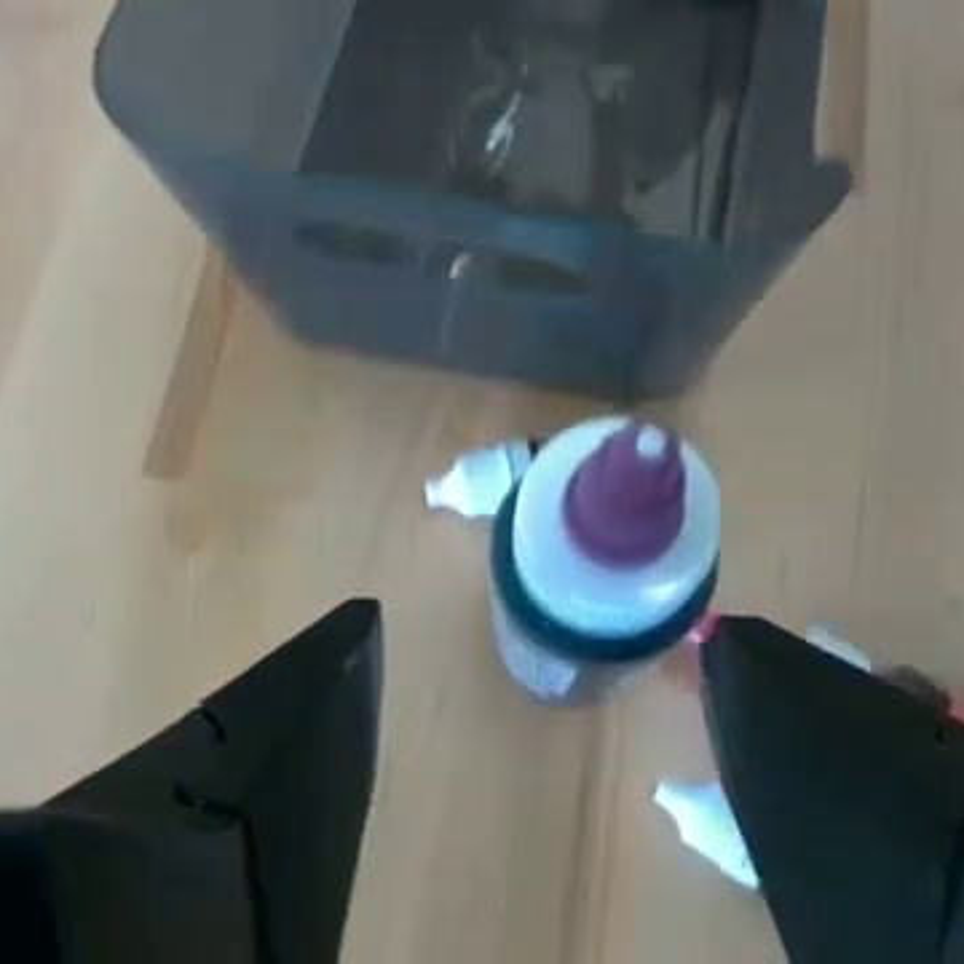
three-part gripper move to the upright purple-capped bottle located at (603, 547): right: 0.8 cm, up: 0.6 cm, forward: 1.5 cm
